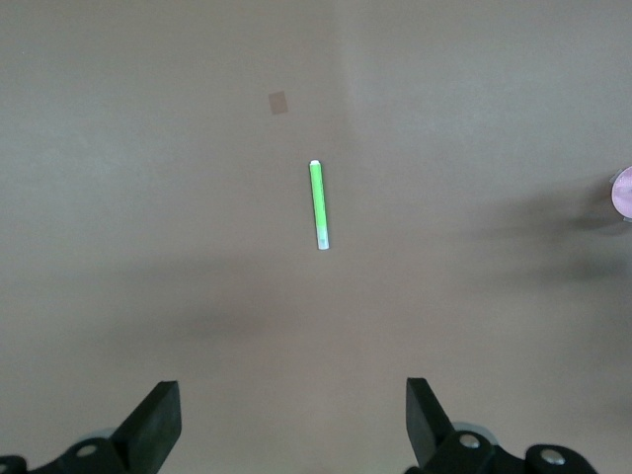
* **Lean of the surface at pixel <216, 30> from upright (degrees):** 90
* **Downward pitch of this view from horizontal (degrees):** 81
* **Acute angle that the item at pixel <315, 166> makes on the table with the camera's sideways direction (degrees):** 84
